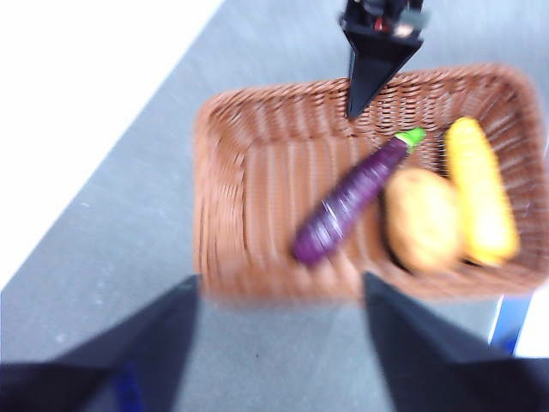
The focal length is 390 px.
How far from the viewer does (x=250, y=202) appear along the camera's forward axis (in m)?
0.427

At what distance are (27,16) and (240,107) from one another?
1.511 feet

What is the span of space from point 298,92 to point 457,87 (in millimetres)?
157

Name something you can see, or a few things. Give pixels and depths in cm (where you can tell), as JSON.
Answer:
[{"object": "purple eggplant", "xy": [347, 201], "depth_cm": 37.2}, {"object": "corn cob", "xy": [480, 188], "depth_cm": 35.4}, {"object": "potato", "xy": [422, 219]}]

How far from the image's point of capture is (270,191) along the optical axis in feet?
1.414

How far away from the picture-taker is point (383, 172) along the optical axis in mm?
382

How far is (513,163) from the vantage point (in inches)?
14.24

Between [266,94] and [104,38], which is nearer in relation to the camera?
[266,94]

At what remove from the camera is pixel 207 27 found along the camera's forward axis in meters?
0.922

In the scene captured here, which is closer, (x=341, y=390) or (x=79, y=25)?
(x=341, y=390)

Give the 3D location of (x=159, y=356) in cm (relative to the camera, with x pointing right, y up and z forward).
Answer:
(-2.4, -3.0, 7.9)

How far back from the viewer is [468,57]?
0.651 m

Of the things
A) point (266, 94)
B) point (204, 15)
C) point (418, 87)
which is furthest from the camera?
point (204, 15)

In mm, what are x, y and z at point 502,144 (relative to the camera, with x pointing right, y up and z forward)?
(212, 59, 375)

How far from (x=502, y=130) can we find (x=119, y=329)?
0.400 metres

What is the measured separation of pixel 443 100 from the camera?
15.58 inches

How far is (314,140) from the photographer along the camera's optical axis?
45.0 centimetres

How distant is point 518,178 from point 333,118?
0.187 meters
